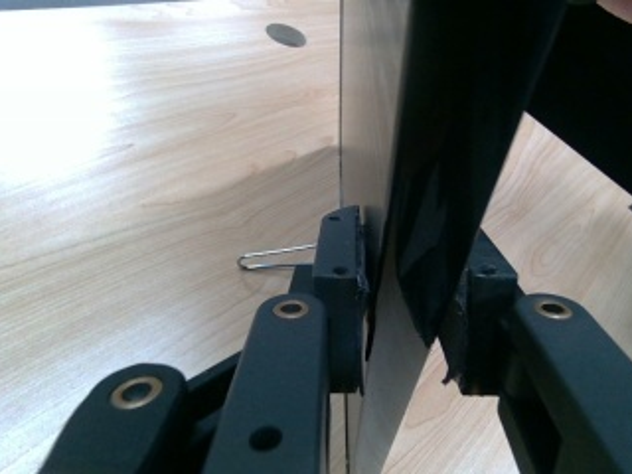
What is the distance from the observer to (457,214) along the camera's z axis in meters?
0.059

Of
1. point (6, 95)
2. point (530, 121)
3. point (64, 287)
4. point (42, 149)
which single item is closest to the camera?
point (64, 287)

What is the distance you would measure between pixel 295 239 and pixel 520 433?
0.266 meters

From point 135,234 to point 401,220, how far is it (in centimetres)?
26.5

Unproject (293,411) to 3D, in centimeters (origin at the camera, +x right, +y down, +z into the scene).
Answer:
(-0.3, 2.2, 5.4)

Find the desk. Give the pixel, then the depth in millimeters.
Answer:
[113, 149], 332 millimeters

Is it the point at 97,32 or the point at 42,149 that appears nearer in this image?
the point at 42,149

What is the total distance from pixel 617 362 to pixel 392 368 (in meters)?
0.042

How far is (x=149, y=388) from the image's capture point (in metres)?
0.063

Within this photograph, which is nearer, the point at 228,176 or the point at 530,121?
the point at 228,176

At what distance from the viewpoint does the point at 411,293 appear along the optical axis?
0.072m

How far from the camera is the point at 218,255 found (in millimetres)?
300

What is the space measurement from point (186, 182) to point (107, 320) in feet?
0.396

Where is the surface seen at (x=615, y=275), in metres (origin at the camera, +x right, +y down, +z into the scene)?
(0.307, 0.040, 0.414)

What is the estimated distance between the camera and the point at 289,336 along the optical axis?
0.069 metres

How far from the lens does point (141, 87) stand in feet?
1.256

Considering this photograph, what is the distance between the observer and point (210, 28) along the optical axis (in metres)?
0.474

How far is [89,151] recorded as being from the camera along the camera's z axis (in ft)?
1.066
